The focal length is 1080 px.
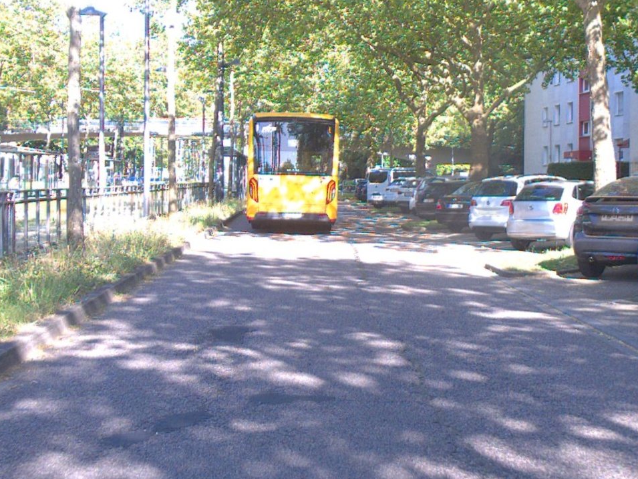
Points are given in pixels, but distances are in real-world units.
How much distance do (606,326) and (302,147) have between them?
18435mm

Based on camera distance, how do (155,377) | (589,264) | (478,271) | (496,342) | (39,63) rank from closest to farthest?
1. (155,377)
2. (496,342)
3. (589,264)
4. (478,271)
5. (39,63)

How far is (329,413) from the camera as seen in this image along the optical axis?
7.18 metres

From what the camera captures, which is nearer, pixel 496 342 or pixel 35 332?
pixel 35 332

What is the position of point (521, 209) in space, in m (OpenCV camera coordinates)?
(4.39, -0.63, 23.40)

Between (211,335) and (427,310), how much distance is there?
3.15 meters

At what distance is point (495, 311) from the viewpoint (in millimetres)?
12703

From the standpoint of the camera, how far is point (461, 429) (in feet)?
22.5

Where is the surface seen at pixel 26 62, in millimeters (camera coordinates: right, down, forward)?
(-15270, -8780, 55847)

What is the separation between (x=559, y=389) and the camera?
8091 mm

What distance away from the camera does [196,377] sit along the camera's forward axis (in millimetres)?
8326

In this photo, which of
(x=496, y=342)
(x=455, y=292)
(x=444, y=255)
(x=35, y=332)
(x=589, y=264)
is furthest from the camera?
(x=444, y=255)

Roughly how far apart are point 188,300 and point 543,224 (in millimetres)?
11487

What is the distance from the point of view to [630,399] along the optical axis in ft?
25.2

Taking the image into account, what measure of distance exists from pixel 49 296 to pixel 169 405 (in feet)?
13.3

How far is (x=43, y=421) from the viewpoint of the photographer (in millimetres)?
6766

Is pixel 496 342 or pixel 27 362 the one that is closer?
pixel 27 362

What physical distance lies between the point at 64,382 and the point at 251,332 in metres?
3.04

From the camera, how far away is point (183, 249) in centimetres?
2116

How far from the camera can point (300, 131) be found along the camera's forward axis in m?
29.4

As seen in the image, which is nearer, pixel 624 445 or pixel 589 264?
pixel 624 445

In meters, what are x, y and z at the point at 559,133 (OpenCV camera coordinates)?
(17.32, -7.29, 77.49)

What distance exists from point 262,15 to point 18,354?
28.2 metres
